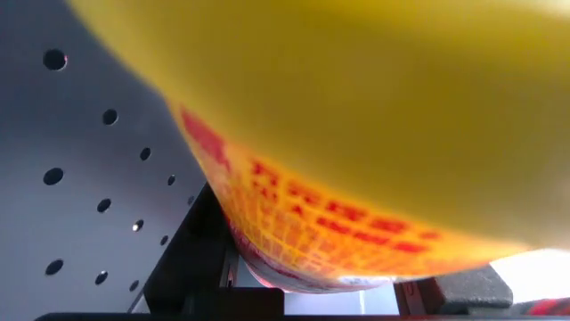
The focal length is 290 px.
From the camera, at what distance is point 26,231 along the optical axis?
91mm

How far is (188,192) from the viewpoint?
0.159 meters

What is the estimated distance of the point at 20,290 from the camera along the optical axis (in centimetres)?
9.6
